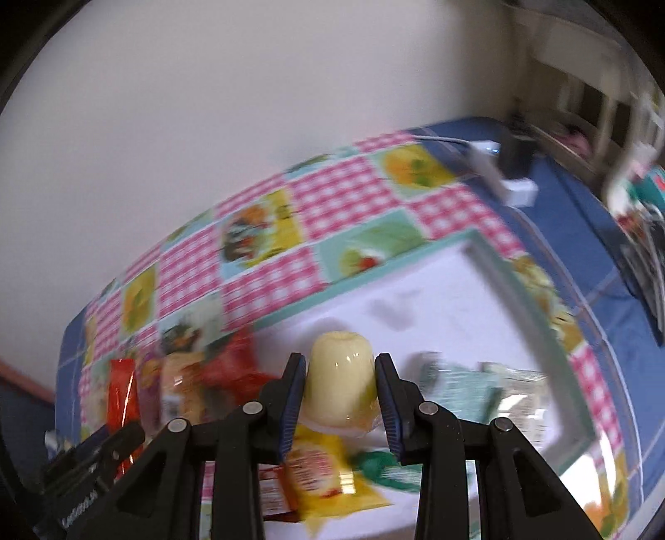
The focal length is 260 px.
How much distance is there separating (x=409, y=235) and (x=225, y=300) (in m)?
0.225

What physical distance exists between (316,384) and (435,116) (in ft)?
1.603

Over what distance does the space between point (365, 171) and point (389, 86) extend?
0.169 meters

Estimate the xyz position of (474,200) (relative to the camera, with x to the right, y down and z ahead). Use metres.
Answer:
(0.169, -0.115, 0.269)

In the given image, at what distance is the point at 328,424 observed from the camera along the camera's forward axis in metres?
0.096

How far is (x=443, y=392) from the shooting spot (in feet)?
0.516

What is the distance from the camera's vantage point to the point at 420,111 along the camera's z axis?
35.1cm

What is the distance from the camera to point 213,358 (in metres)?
0.206

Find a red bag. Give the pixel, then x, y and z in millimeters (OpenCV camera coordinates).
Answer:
(237, 370), at (-76, 59, 180)

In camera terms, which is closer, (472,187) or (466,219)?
(466,219)

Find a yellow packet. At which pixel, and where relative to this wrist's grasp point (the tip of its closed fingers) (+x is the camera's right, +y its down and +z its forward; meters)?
(320, 470), offset (-0.011, 0.076, 0.005)

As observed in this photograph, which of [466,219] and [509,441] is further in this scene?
[466,219]

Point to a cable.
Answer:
(596, 323)

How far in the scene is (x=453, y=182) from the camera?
291 millimetres

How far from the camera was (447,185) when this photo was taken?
290mm

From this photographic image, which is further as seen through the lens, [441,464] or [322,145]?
[322,145]

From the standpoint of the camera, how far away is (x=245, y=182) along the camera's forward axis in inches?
14.52

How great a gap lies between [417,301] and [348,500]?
0.174m

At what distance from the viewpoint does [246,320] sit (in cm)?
26.6

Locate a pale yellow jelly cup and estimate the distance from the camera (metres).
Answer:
(339, 386), 0.096 metres

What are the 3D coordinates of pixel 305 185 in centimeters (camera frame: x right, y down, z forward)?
(-4.4, -15.3, 33.9)
